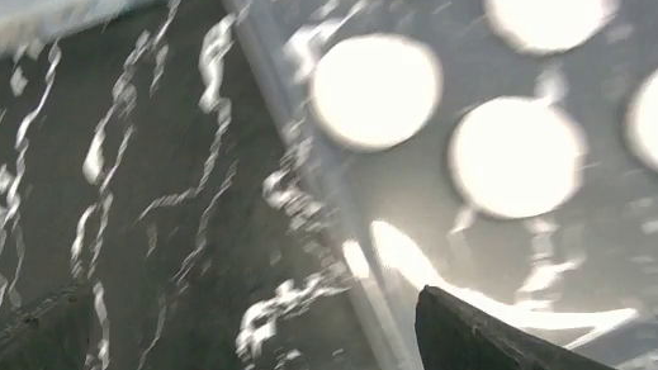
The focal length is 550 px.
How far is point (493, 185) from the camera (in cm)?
27.1
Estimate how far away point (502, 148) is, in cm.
27.4
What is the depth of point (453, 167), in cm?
28.3
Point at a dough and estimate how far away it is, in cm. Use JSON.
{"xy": [517, 145], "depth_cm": 27.4}
